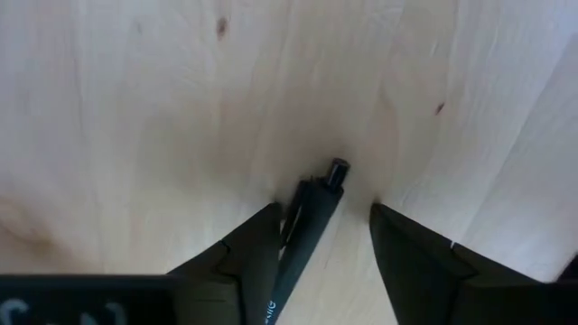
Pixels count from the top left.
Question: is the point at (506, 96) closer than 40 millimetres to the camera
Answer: No

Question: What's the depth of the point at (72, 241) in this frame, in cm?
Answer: 12.0 centimetres

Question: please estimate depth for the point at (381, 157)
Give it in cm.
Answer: 9.6 centimetres

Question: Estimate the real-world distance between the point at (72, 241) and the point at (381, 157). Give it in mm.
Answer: 127 millimetres

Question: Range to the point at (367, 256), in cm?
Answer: 11.5 centimetres

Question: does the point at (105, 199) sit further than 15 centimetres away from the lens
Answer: No

